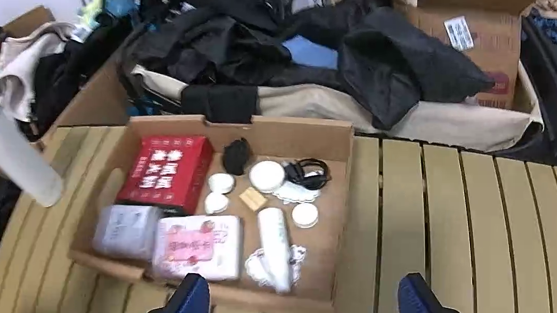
1. Does the tall white flask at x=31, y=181 appear somewhere other than right of the photo's centre? Format: JSON
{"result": "yes"}
2. Suppose another picture is butted against this photo's right edge. Is the red carton at x=167, y=176 nearer that shared border than the opposite edge? Format: JSON
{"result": "no"}
3. Is the tall white flask more or less of a hazard to an arm working on the right side of the view than to one on the left? Format: JSON
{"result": "less"}
